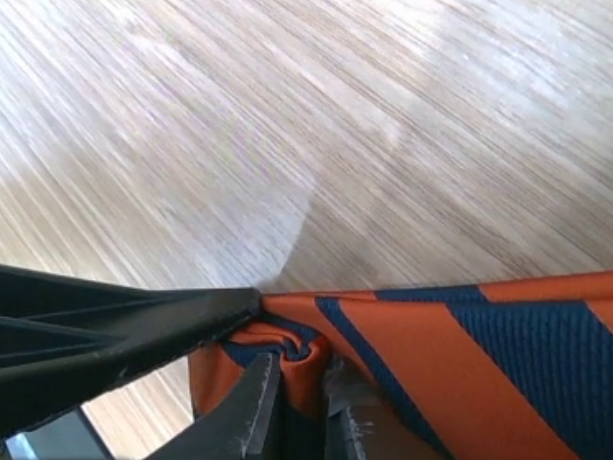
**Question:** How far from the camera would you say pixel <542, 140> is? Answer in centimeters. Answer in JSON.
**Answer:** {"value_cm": 10.1}

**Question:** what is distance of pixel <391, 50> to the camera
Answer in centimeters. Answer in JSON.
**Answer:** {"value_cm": 12.0}

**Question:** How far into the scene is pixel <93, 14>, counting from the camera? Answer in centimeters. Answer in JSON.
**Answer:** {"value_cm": 20.3}

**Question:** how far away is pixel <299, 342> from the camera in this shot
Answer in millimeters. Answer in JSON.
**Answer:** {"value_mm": 141}

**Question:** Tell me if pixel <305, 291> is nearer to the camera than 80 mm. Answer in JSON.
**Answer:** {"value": false}

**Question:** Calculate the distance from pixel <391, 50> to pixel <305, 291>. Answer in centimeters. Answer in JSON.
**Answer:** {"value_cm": 6.3}

